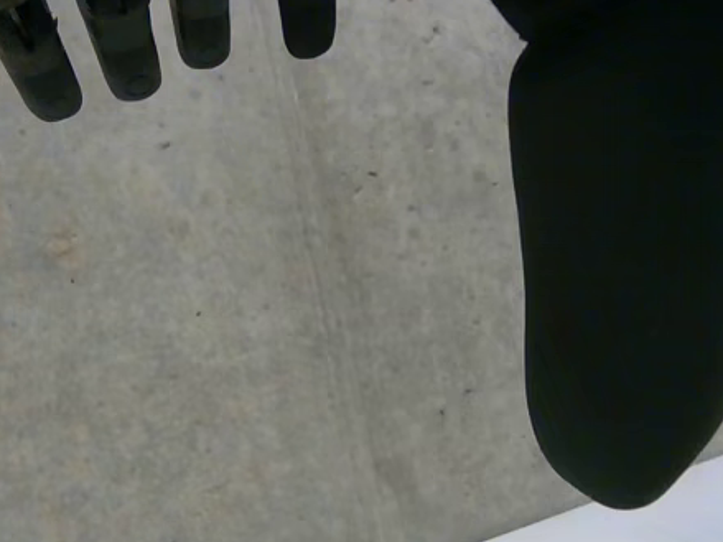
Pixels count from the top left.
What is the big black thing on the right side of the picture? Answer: It looks like the thumb or another part of the robot's own gripper, smooth and black with a rounded end.
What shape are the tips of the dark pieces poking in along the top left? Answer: They have rounded, blunt tips.
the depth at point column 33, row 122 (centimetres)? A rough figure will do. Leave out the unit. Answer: 60
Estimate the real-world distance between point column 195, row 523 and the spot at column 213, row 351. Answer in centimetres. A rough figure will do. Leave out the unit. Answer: 17
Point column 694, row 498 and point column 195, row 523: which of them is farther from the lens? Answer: point column 694, row 498
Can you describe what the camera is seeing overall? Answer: The view is mostly a plain, mottled grey surface that looks like concrete, with small dark specks and a faint line running down it. Dark finger-like parts poke in at the top left, a large black rounded form fills much of the right side, and a bright white area shows in the bottom right corner.
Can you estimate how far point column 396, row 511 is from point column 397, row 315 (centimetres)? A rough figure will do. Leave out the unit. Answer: 21
